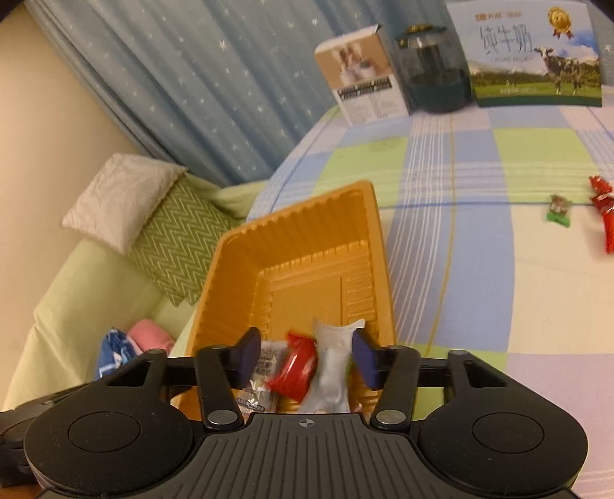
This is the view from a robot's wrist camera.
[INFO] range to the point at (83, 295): 0.857 meters
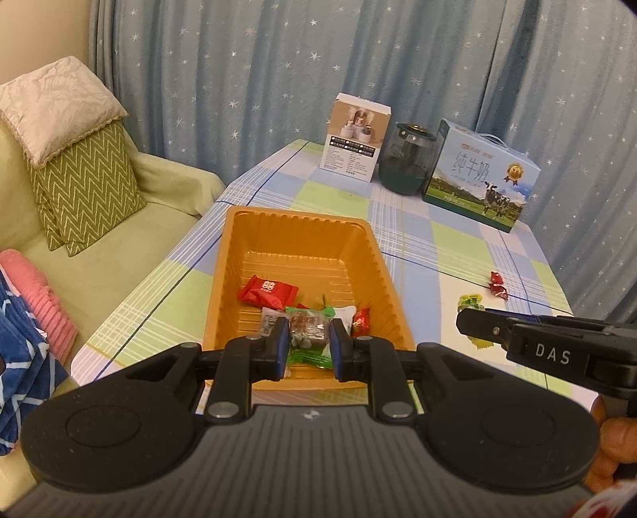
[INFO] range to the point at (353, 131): 0.656 meters
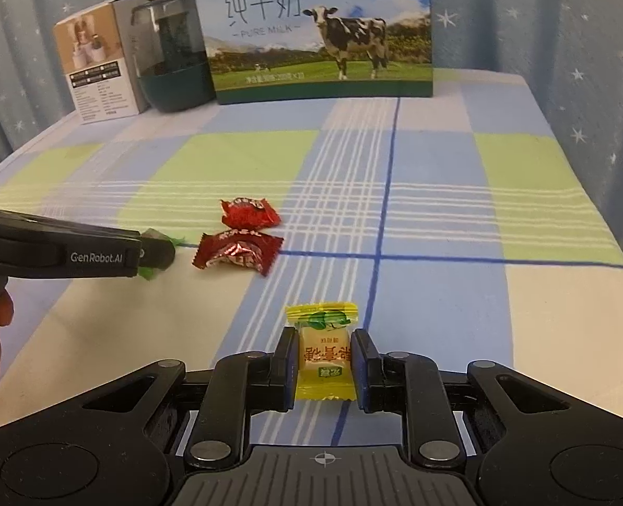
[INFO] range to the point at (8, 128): 0.928 meters
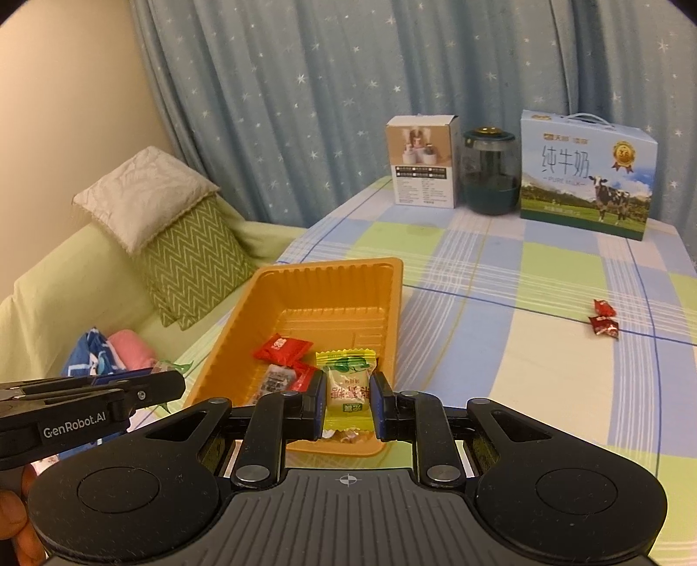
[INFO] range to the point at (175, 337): 1.041 meters
